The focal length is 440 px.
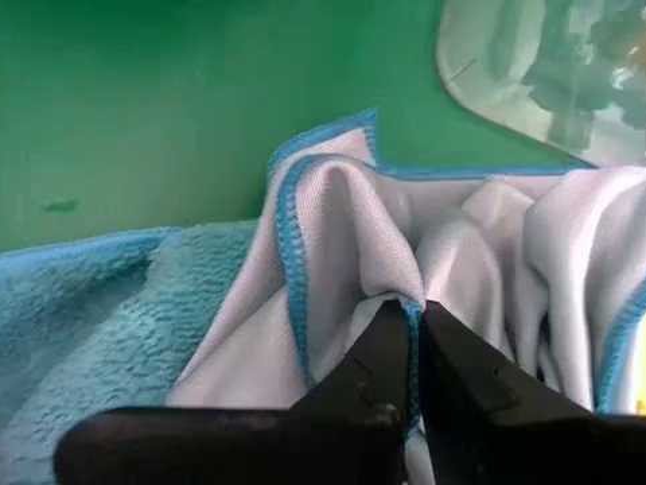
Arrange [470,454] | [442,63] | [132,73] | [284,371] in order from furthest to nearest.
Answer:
[442,63] → [132,73] → [284,371] → [470,454]

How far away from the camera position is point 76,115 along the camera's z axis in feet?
0.502

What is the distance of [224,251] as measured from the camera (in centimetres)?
13.5

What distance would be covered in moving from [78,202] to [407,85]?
0.136 meters

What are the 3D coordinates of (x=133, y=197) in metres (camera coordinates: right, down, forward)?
(-0.065, -0.016, 0.156)

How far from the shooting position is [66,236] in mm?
149

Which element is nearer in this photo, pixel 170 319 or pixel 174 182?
pixel 170 319

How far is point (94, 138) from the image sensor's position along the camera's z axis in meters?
0.154

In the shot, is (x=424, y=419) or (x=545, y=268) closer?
(x=424, y=419)

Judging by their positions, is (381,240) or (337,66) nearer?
(381,240)

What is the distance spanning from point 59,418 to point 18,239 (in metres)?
0.060

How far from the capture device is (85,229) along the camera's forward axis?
0.151 m

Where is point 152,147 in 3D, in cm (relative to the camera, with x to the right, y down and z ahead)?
(-6.0, -3.3, 15.9)

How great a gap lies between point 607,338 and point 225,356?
0.100 metres

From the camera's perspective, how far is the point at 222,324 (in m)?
0.121

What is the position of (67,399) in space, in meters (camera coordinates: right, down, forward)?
(-0.069, 0.043, 0.124)

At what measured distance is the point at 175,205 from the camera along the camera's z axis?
0.160m

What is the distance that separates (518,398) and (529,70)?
202 millimetres

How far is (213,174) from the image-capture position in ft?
0.538

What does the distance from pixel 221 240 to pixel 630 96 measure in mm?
229

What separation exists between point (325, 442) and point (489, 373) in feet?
0.133

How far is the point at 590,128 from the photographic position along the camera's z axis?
217 millimetres

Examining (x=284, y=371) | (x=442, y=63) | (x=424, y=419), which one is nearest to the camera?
(x=424, y=419)
